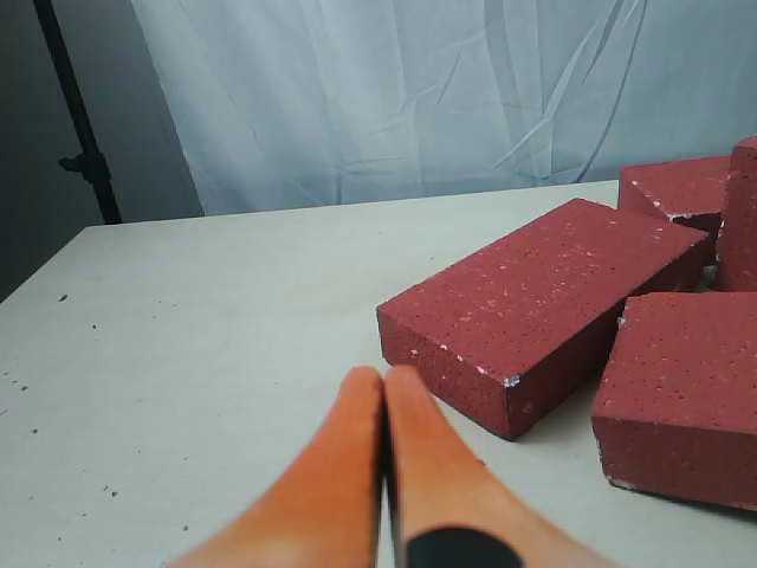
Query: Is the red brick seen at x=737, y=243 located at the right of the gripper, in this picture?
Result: Yes.
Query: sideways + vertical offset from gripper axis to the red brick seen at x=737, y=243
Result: Right by 25.1 centimeters, down by 6.3 centimeters.
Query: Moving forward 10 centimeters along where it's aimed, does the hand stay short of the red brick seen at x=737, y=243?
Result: Yes.
